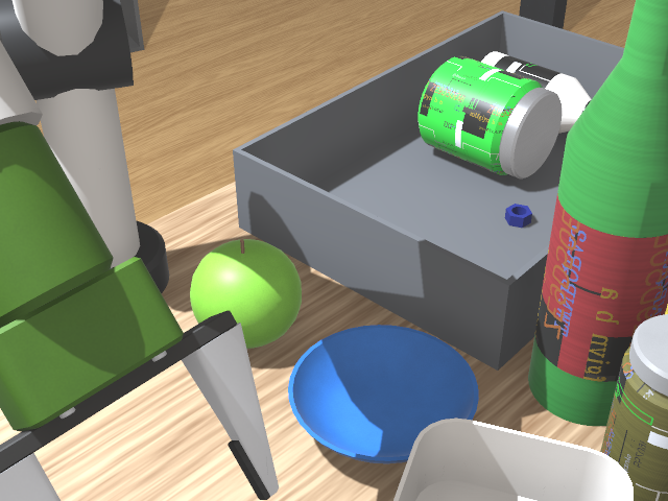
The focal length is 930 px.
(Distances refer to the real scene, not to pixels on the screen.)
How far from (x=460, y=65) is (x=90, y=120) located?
35.5cm

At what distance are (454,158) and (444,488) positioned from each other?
1.270ft

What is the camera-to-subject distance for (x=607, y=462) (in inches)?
20.02

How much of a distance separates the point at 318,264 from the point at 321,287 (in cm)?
2.1

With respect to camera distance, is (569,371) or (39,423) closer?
(39,423)

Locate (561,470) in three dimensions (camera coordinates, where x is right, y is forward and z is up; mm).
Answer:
(129, 528, -125)

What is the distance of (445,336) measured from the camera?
664mm

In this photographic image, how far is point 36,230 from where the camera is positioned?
27.8 centimetres

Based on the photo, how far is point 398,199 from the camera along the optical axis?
81.0 cm

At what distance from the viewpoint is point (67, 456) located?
58.4 centimetres

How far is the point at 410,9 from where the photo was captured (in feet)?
9.436

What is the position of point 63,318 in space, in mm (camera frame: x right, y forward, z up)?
(-82, 284, -21)

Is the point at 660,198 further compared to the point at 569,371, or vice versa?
the point at 569,371

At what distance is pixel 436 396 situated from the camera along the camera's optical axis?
614 mm

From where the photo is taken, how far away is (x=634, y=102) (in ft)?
1.585

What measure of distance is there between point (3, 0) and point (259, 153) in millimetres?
244
